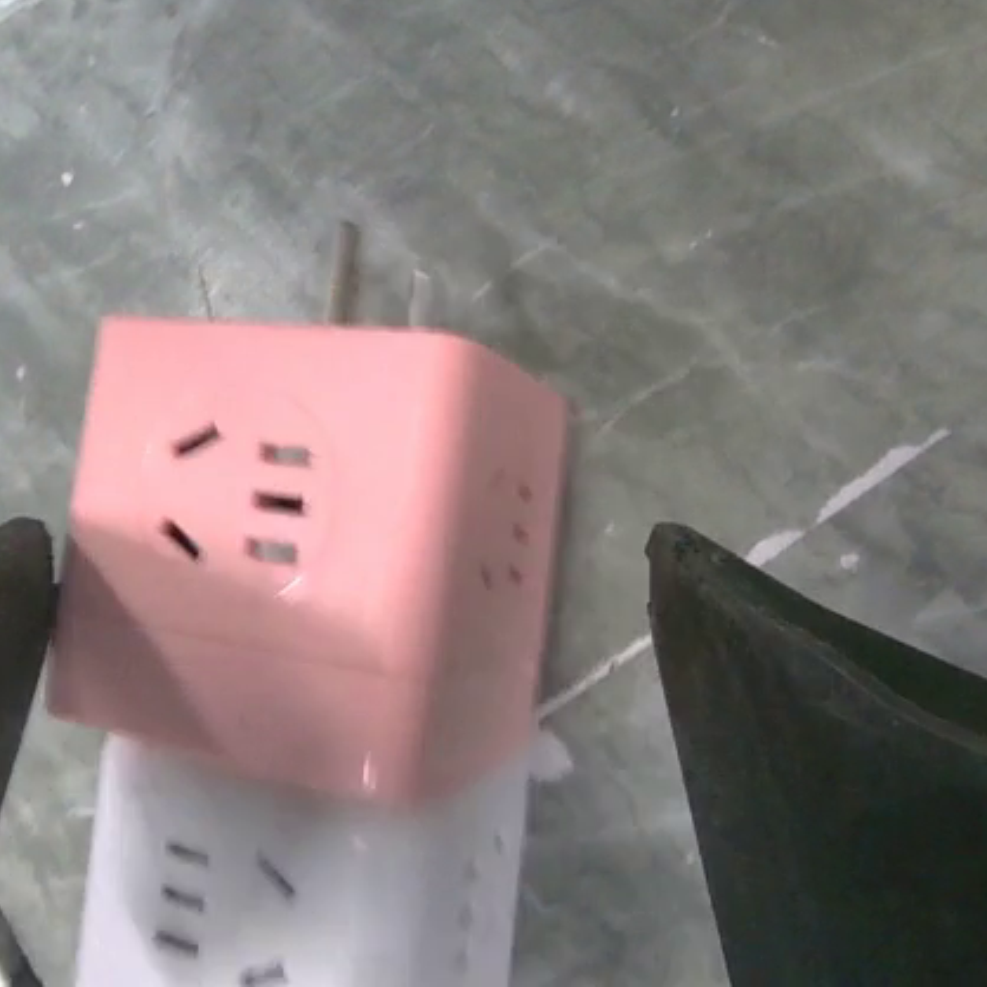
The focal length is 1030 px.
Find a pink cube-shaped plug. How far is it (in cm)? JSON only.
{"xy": [315, 501], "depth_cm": 13.5}
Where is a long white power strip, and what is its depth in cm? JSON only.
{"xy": [268, 886], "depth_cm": 14.1}
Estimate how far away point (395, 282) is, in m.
0.197
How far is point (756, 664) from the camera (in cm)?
10.5
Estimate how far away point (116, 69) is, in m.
0.221
